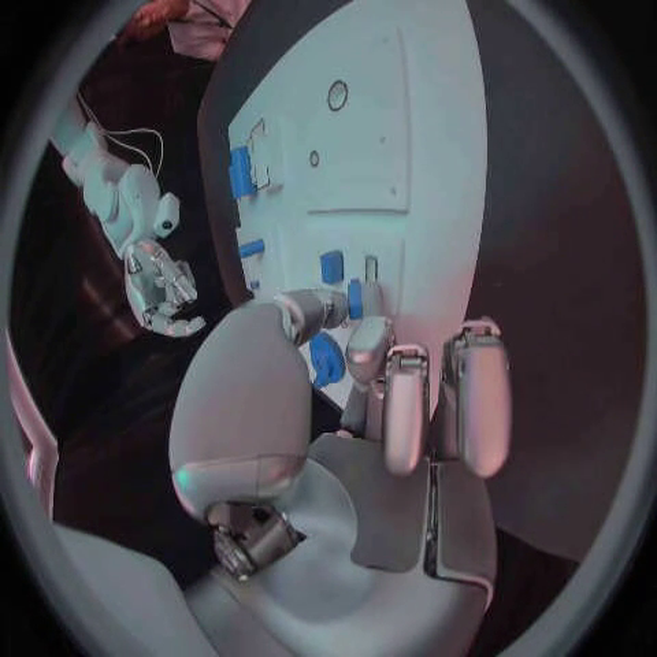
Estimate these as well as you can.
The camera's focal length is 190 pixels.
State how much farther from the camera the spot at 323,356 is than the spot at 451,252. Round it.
5 inches
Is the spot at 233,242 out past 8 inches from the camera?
yes
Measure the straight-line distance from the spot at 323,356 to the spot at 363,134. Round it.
7 inches
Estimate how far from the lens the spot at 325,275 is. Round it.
6 inches
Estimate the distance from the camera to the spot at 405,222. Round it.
5 inches
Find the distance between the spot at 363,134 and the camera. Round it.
4 inches
